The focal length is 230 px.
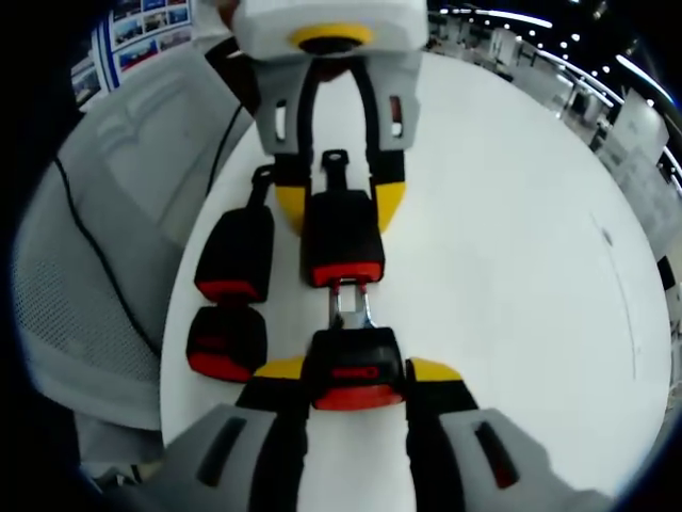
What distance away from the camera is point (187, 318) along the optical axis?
0.477ft

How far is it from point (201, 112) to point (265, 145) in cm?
203.1

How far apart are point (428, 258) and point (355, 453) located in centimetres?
15.2

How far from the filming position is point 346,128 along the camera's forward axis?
0.889 ft

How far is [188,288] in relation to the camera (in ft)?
0.518

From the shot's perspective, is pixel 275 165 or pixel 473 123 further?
pixel 473 123

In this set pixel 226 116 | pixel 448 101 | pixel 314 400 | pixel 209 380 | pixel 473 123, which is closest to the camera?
pixel 314 400

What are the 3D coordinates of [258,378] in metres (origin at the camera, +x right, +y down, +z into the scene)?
(-0.038, 0.049, 0.082)

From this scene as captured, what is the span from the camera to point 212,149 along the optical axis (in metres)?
1.603

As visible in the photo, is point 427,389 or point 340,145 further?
point 340,145

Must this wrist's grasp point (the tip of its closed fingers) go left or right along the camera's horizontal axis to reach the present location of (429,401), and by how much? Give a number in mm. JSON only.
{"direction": "right", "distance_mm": 27}

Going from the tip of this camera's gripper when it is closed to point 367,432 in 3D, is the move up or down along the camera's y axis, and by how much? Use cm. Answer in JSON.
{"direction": "down", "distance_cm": 4.4}

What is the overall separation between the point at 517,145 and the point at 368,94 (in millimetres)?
371

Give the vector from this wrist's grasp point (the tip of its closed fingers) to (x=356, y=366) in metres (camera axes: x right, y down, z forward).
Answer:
(0.000, -0.008, -0.016)

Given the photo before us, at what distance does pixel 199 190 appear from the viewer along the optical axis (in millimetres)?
1439

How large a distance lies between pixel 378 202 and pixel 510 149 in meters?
0.323

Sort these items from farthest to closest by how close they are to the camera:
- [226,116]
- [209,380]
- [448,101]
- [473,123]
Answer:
[226,116], [448,101], [473,123], [209,380]

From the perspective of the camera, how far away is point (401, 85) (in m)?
0.097

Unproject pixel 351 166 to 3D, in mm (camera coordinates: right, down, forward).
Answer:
(3, -102, 226)

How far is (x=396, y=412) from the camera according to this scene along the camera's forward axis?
118mm

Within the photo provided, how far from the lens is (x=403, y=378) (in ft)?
0.358

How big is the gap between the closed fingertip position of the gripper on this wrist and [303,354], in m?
0.035

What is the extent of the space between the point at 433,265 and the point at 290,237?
0.117m

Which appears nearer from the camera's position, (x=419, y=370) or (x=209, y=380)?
(x=419, y=370)

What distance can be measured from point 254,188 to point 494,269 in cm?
24.1

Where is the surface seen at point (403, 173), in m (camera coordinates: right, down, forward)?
(0.036, -0.059, 0.138)

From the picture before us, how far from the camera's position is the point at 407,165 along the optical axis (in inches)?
9.00
